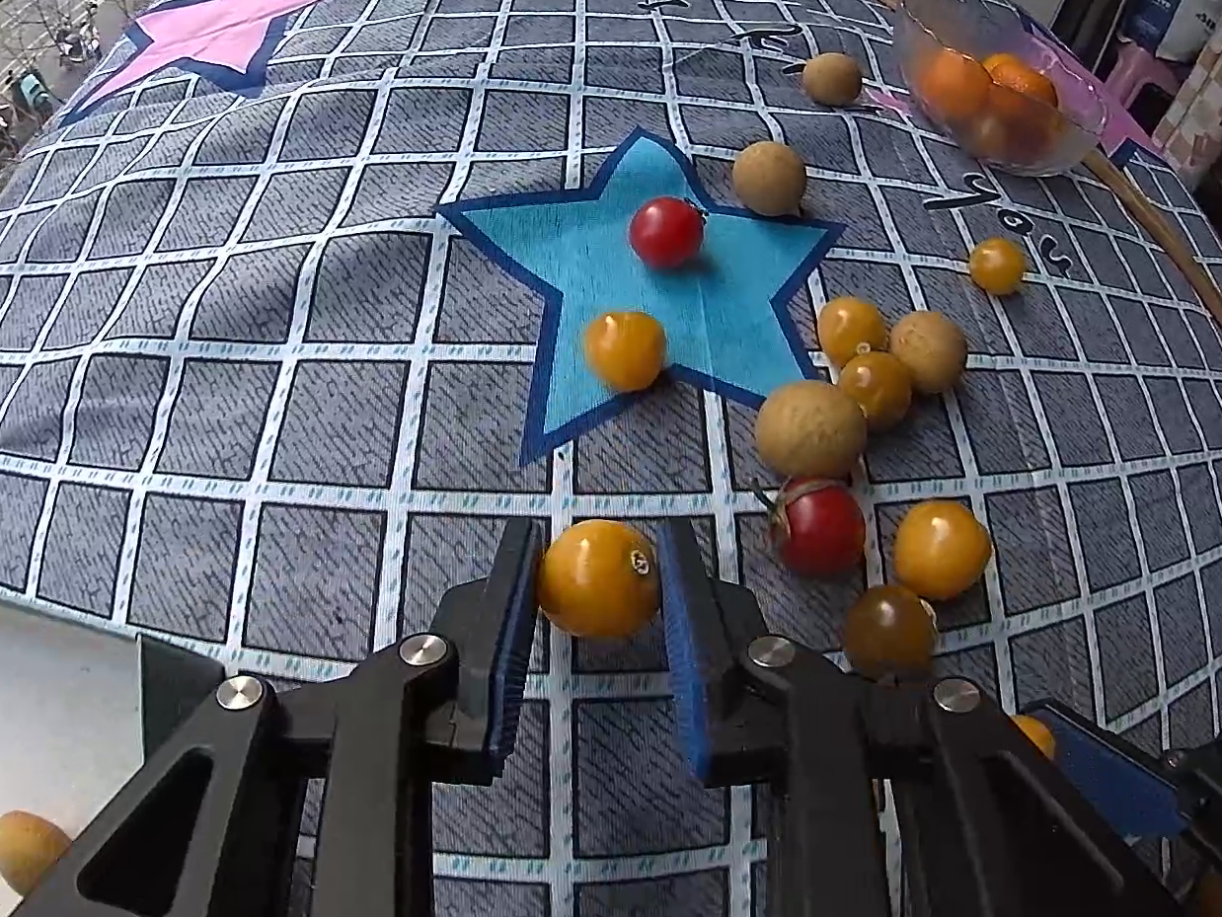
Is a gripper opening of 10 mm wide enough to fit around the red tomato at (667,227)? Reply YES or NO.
NO

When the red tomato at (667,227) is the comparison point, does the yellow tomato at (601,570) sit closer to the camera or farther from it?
closer

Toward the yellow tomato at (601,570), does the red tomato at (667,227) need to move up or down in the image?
down

